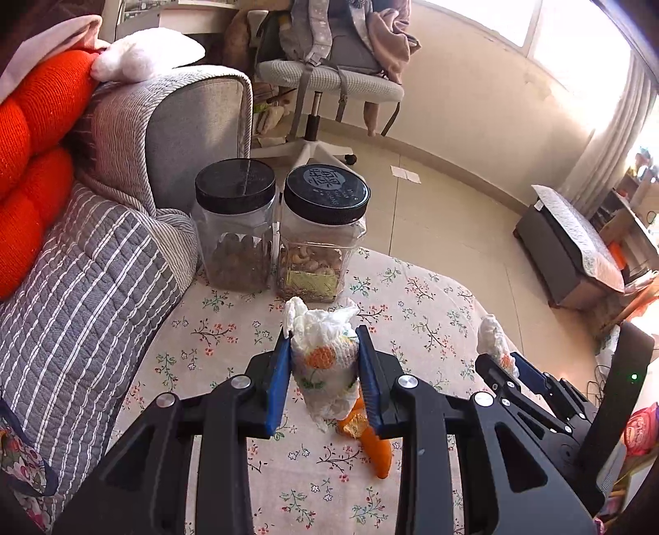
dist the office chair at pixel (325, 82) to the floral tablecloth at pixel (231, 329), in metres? ~0.656 metres
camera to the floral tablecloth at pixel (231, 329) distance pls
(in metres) The depth is 0.299 metres.
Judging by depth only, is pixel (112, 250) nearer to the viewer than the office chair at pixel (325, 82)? yes
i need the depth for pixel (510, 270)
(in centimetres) It's roughly 95.0 centimetres from the lens.
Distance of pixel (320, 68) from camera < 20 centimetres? no
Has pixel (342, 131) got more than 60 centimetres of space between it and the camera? yes
